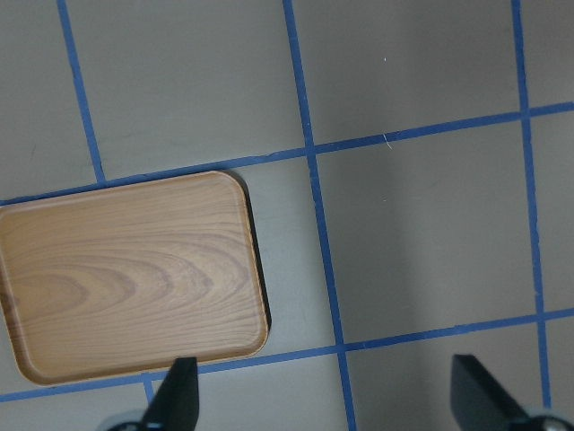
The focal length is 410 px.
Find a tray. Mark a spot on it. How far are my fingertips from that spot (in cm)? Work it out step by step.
Where the fingertips would meet: at (321, 366), depth: about 16.0 cm
Tray: at (126, 278), depth: about 49.0 cm
Ahead = object depth - fingertip depth = 49.0 - 16.0 = 33.0 cm
Right of the fingertips: about -20.5 cm
Down from the fingertips: about 1.7 cm
Total distance = sqrt(ahead^2 + right^2 + down^2) = sqrt(33.0^2 + (-20.5)^2 + 1.7^2) = 38.9 cm
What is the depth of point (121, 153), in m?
0.47
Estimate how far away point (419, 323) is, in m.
0.50
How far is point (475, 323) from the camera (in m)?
0.49
